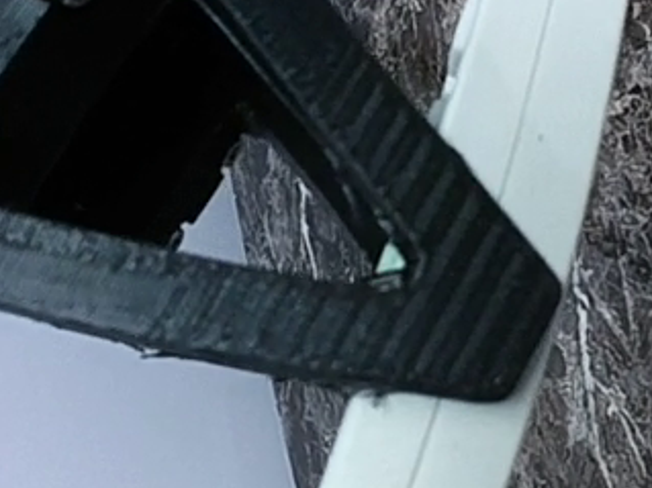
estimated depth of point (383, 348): 6.7 cm
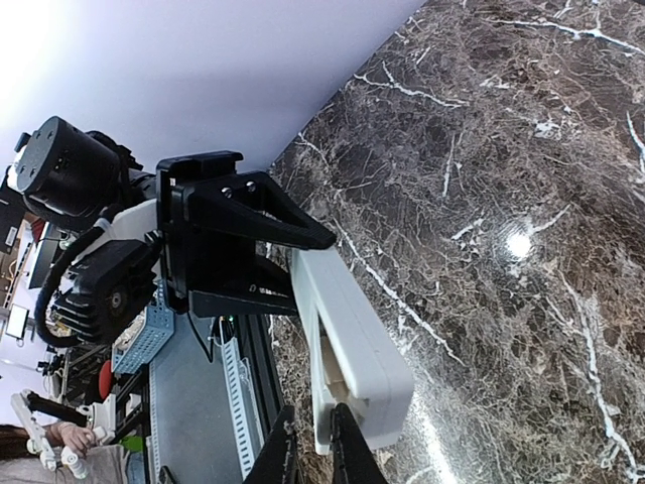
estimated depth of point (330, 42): 59.9 cm
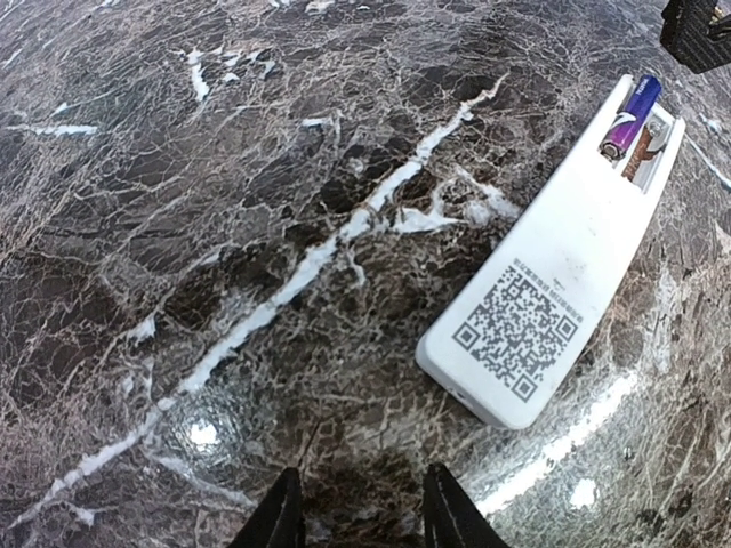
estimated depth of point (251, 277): 11.9 cm
